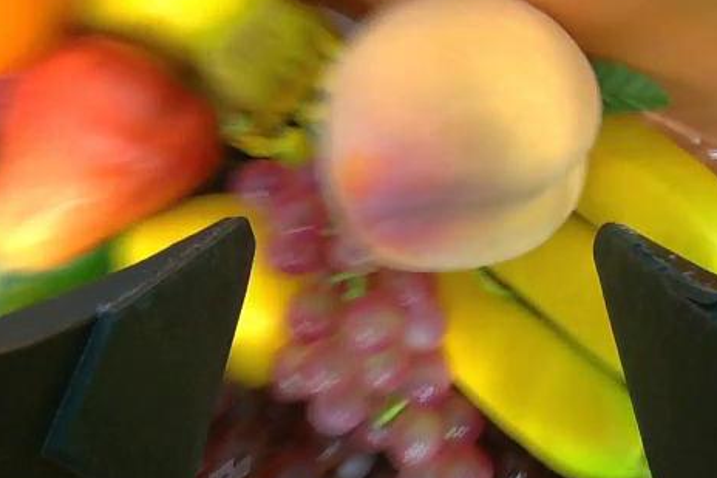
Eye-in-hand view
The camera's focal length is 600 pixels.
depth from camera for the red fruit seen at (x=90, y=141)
Roughly 0.175 m from the viewpoint.
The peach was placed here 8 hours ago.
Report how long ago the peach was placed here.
The peach was placed here 8 hours ago.
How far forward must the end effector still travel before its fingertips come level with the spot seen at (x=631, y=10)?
Around 0.039 m forward.
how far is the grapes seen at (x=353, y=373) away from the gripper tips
I'd put it at 0.067 m.
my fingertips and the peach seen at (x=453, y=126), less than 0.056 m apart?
yep
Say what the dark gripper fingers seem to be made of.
They seem to be made of hard black plastic or a similar rigid material.
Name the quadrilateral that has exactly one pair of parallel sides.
A quadrilateral with exactly one pair of parallel sides is called a trapezoid, or trapezium in British English.
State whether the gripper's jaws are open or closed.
Open.
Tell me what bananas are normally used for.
Bananas are normally peeled and eaten as food.
